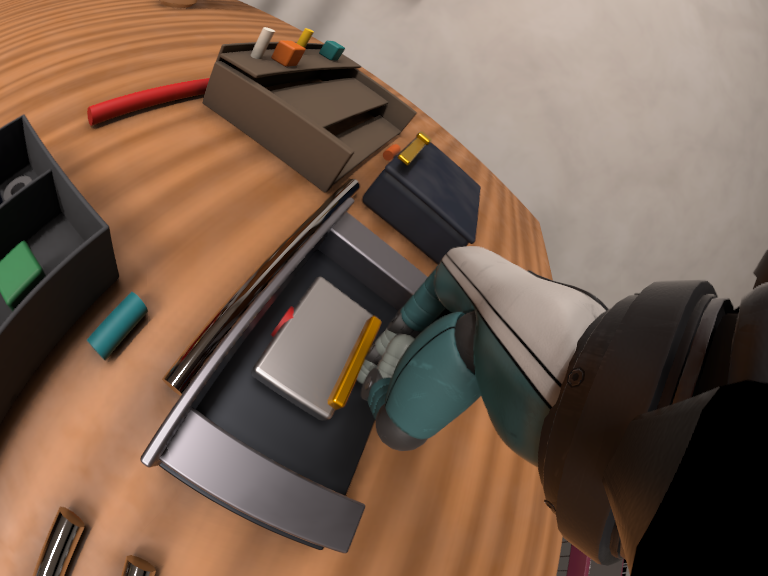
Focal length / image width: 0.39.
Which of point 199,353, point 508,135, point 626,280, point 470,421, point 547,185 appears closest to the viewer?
point 199,353

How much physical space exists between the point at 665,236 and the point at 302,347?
5.414ft

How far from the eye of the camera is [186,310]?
0.159 m

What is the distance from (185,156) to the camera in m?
0.210

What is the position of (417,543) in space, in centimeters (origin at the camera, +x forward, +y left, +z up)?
(15.9, -2.4, -18.1)

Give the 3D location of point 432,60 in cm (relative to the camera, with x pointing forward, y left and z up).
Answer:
(92.5, -18.8, 88.0)

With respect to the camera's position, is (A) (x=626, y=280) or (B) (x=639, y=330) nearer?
(B) (x=639, y=330)

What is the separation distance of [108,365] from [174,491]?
7.7 cm

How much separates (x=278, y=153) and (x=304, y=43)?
0.193m

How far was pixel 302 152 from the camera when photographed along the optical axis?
0.266 metres

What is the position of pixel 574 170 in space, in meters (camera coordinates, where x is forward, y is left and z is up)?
(1.014, -0.792, 0.489)

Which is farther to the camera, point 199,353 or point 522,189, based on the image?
point 522,189

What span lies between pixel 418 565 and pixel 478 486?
90mm

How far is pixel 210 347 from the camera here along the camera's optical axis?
0.146 meters

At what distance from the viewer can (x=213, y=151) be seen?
0.761ft

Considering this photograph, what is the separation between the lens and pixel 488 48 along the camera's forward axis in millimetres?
827

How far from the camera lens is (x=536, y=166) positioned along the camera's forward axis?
3.509 feet

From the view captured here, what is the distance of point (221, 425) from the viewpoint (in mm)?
130

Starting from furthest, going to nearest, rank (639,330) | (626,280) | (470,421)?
(626,280), (470,421), (639,330)

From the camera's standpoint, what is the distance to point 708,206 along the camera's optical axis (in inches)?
30.99

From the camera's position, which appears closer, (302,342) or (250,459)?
(250,459)

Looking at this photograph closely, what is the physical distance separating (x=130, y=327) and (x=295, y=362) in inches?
3.90

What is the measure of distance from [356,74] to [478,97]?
0.776 m
